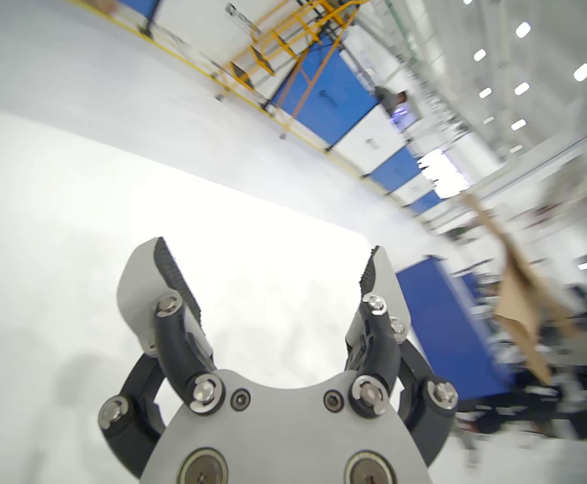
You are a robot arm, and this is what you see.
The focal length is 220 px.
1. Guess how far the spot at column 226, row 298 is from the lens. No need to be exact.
32 centimeters.
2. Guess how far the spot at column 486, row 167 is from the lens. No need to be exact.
523 centimeters.
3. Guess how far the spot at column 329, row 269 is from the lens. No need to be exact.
56 centimeters.
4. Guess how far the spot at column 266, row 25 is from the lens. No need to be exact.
202 centimeters.
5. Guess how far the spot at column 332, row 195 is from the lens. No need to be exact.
286 centimeters.
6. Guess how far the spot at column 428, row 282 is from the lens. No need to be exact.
102 centimeters.
